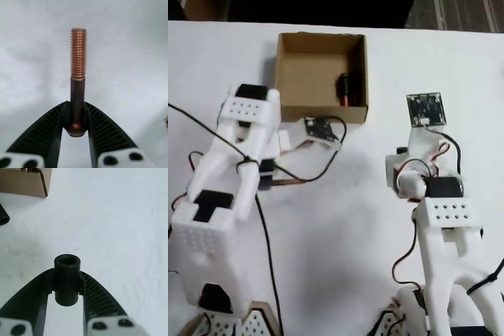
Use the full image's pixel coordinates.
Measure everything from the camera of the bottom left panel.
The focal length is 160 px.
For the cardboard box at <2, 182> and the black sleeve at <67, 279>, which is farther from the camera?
The cardboard box
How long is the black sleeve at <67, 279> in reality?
4.4 centimeters
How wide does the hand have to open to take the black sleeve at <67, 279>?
2.1 centimeters
